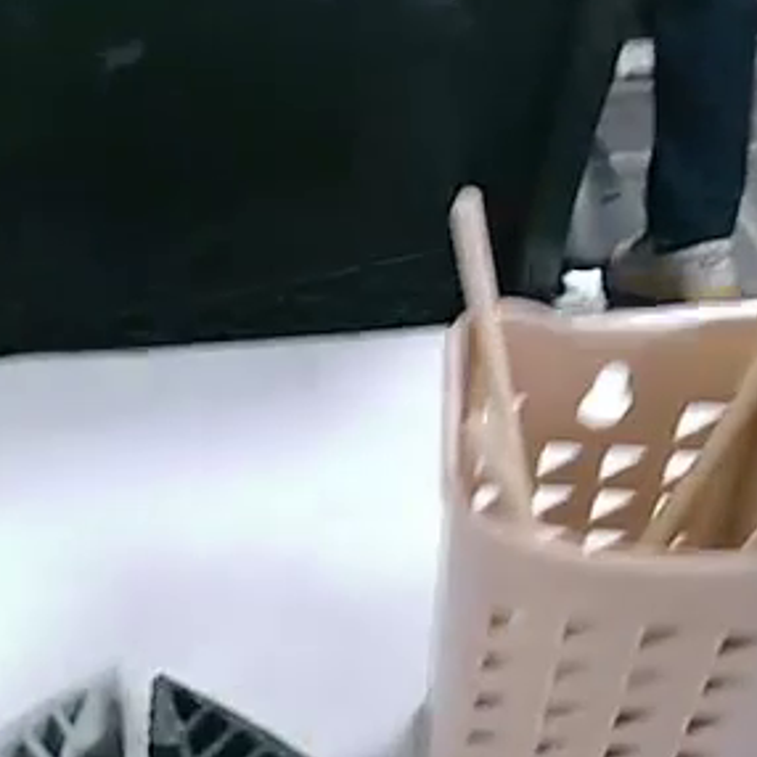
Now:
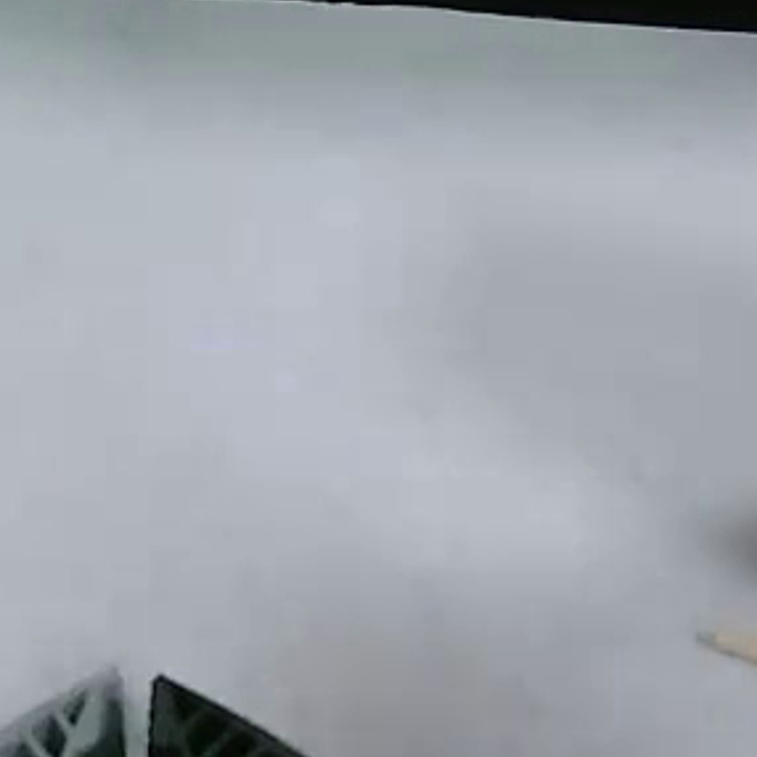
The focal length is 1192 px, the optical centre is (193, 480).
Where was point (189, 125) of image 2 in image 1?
out of view
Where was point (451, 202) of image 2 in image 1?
[86, 558]
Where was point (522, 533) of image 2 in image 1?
out of view
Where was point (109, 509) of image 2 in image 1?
out of view
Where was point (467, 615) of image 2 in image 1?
out of view
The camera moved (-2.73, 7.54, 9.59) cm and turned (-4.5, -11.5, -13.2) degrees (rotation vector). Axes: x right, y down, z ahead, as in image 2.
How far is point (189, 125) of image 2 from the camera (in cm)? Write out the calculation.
Match in image 1: out of view, so can't triangulate
Depth by eye ≈ 38.1 cm
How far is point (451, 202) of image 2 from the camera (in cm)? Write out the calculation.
Match in image 1: (86, 558)
Lens distortion: small
Corrected for the turn = (86, 558) rotated by (4.5, 11.5, 13.2) degrees = (320, 466)
Shift in y = 466 - 202 = 264 px
Pixels from centre = 466 - 480 = -14 px
Depth = (focal length · move down - pixels from centre · move ahead) / shift = (1192 · 7.54 - (-14) · 9.59) / 264 = (8987.68 - (-134.26)) / 264 = 9121.94 / 264 = 34.6 cm
